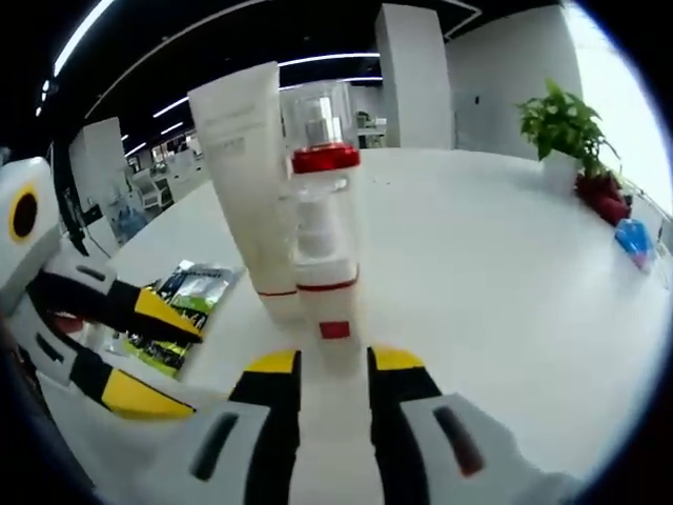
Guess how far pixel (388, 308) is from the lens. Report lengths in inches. 7.0
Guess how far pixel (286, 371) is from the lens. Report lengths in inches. 3.1
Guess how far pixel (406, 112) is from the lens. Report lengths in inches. 80.4
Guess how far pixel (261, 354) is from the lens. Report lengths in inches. 6.0
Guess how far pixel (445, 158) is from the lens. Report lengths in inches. 27.0
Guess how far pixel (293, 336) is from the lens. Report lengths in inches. 6.5
